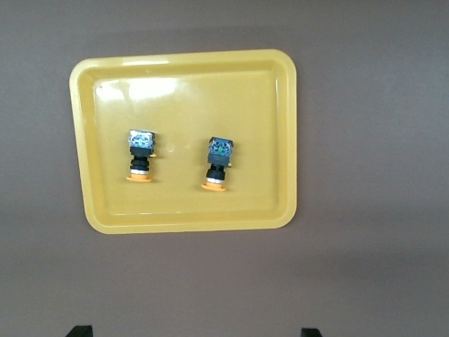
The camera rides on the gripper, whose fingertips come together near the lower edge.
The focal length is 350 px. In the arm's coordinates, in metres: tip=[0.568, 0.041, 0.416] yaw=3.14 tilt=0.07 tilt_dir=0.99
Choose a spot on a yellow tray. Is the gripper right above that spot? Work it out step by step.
Yellow tray: pixel (185, 115)
Going straight down, the gripper lands at: (224, 198)
Error right in the image: about -0.058 m
Error up in the image: about 0.134 m
Image right, in the arm's axes = (cos(yaw), sin(yaw)) = (cos(3.14), sin(3.14)) = (-1.000, 0.002)
Image up, in the arm's axes = (-sin(yaw), cos(yaw)) = (-0.002, -1.000)
Move = error right * image right + error up * image up = -0.058 * (-1.000, 0.002) + 0.134 * (-0.002, -1.000) = (0.058, -0.134) m
Goal = tip + move = (0.568, 0.041) + (0.058, -0.134) = (0.626, -0.093) m
Distance to move = sqrt(0.058^2 + (-0.134)^2) = 0.146 m
Lined up (within 0.02 m)? 0.146 >= 0.02, so no
